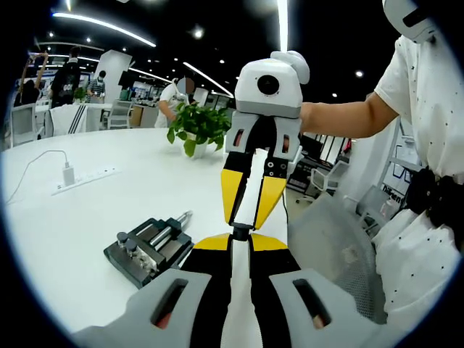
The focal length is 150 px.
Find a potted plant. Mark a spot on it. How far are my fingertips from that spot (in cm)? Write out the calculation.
Where the fingertips would meet: pixel (241, 241), depth ~ 11.6 cm
Potted plant: pixel (200, 126), depth ~ 72.4 cm
Ahead = object depth - fingertip depth = 72.4 - 11.6 = 60.8 cm
Right of the fingertips ~ -18.7 cm
Down from the fingertips ~ -27.1 cm
Straight-line distance = sqrt(ahead**2 + right**2 + down**2) = sqrt(60.8**2 + (-18.7)**2 + (-27.1)**2) = 69.1 cm
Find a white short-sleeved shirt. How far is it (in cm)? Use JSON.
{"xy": [171, 94], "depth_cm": 152.7}
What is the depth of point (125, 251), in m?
0.159
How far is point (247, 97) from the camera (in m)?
0.156
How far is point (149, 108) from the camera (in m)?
4.163
